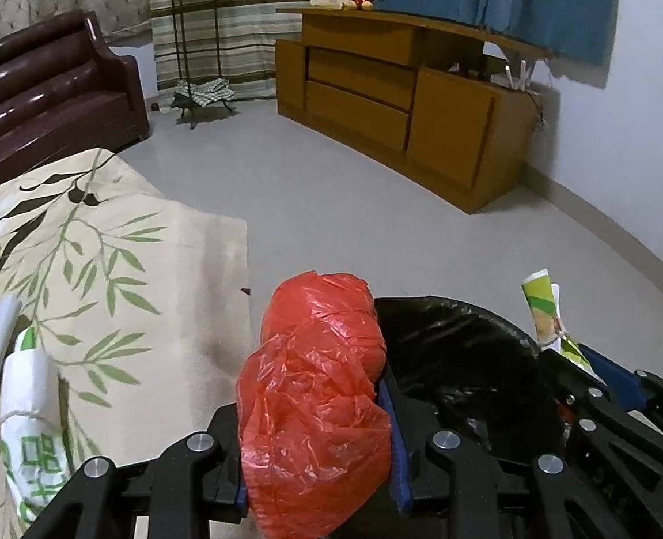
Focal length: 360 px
Looking through the camera, point (537,196) is about 58.1 inches away.
Point (435,394) has a depth from the camera of 13.1 inches.
The vector from point (334,66) to point (486,427) has a length of 63.1 inches.
Measured from the camera, point (84,214) is 8.9 inches away.
Point (486,427) is at a depth of 12.2 inches.
Of the two, point (362,105) and point (500,339), the farther is point (362,105).
Seen from the camera, point (334,66) lies at a depth of 57.4 inches.
